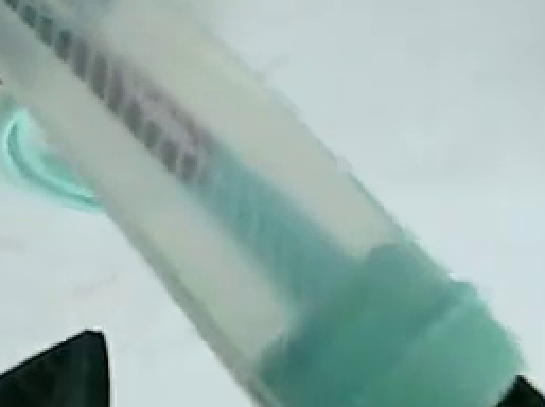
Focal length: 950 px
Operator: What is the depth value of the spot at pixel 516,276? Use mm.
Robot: ~535 mm
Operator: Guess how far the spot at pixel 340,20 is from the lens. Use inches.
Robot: ~15.6 in
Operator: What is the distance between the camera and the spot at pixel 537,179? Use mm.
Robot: ~523 mm
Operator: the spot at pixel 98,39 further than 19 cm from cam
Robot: no
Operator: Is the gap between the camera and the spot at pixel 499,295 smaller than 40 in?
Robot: yes
